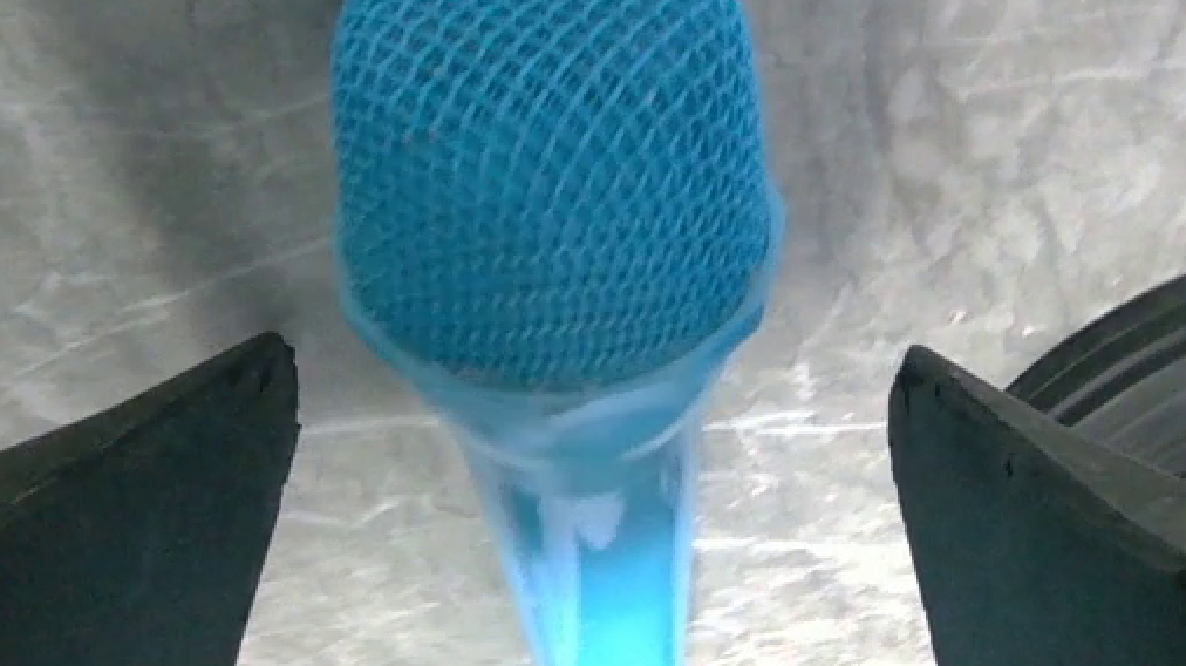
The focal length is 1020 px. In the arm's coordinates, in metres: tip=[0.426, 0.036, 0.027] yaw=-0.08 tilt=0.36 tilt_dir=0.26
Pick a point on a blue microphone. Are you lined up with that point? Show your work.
Blue microphone: at (556, 240)
Spot straight below the gripper: (591, 352)
Gap right in the image ≈ -0.011 m
Gap up in the image ≈ 0.052 m
Image right, in the arm's axes = (cos(yaw), sin(yaw)) = (cos(-0.08), sin(-0.08)) = (0.997, -0.080)
Image up, in the arm's axes = (-sin(yaw), cos(yaw)) = (0.080, 0.997)
Move = gap right · image right + gap up · image up = -0.011 · (0.997, -0.080) + 0.052 · (0.080, 0.997) = (-0.007, 0.053) m
New position = tip + move = (0.426, 0.036) + (-0.007, 0.053) = (0.419, 0.089) m
Length of the move = √((-0.007)² + 0.053²) = 0.053 m
Lined up (within 0.02 m)? 0.053 ≥ 0.02, so no
